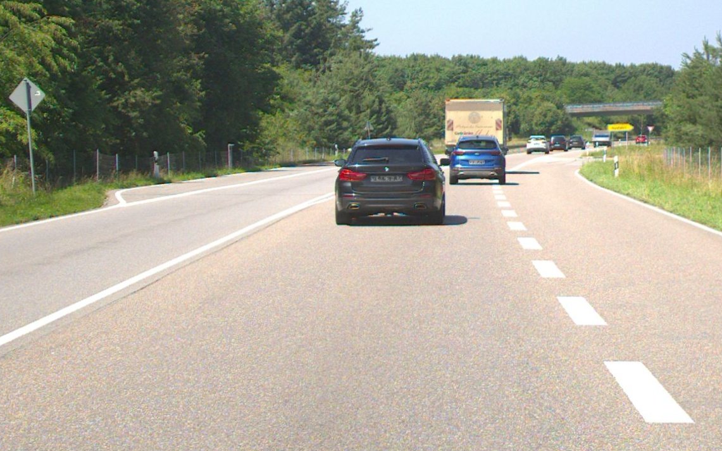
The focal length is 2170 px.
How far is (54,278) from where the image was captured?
22.6 m

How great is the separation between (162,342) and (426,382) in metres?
3.06

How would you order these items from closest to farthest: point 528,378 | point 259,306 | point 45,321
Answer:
point 528,378 < point 45,321 < point 259,306

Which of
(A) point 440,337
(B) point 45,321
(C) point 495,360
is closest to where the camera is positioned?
(C) point 495,360

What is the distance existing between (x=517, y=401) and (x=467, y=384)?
2.53 ft

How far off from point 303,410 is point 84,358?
3088mm

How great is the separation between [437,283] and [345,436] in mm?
11028

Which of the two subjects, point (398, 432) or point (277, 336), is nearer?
point (398, 432)

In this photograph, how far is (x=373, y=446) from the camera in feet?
34.1

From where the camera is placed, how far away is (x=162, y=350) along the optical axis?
592 inches

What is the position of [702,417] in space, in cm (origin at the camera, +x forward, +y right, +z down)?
(1156, 183, 102)

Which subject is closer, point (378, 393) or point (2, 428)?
point (2, 428)

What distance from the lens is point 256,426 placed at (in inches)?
437

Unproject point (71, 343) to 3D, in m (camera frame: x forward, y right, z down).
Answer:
(15.41, -2.05, 0.83)

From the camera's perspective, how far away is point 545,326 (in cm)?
1701

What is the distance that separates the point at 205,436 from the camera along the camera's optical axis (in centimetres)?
1091

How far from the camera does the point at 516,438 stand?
10720 mm

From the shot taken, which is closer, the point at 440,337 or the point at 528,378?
the point at 528,378

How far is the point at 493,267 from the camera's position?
24502mm

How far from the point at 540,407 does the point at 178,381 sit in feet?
7.97

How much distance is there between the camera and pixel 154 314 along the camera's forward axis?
59.7 feet

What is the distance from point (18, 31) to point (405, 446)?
55771 mm

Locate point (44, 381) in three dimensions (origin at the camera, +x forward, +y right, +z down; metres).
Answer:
(13.18, -1.91, 0.93)
